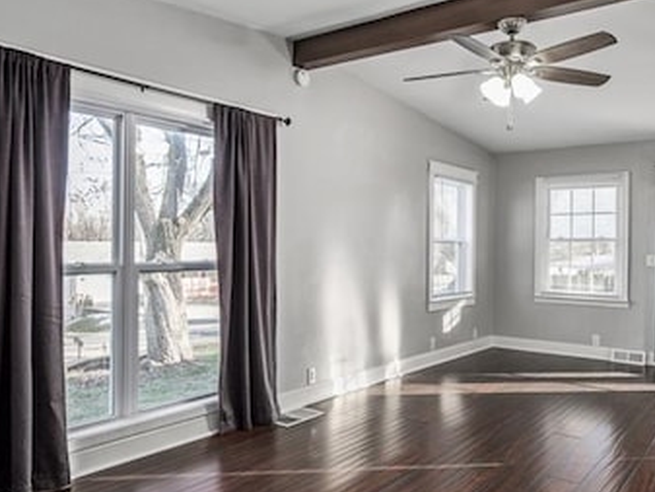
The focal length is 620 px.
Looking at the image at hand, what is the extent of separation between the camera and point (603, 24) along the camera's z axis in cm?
388

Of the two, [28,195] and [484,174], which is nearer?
[28,195]

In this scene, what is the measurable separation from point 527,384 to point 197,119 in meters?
3.78

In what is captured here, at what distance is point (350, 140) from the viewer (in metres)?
5.42

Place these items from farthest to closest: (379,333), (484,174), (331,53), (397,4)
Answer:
(484,174) > (379,333) > (331,53) > (397,4)

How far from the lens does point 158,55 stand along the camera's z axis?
12.9ft

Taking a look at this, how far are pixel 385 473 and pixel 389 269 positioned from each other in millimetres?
2606

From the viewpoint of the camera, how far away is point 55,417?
134 inches

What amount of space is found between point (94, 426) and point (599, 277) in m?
5.44

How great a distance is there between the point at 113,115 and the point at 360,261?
2.51m

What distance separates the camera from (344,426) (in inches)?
176

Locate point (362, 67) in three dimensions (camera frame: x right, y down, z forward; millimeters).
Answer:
(313, -1530, 5250)

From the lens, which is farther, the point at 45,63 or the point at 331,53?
the point at 331,53

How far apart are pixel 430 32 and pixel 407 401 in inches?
116

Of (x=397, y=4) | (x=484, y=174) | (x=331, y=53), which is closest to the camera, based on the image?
(x=397, y=4)

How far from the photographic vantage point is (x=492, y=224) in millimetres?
7633

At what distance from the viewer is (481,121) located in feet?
21.1

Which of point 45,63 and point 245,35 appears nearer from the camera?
point 45,63

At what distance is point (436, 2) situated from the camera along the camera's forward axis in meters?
3.80

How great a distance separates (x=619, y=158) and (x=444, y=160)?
6.46ft

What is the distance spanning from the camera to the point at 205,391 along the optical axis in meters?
4.43

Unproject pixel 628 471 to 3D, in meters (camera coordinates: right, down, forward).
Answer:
(1.76, 1.31, 3.51)

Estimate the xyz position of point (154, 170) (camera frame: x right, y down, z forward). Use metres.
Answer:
(-1.10, -0.49, 4.11)
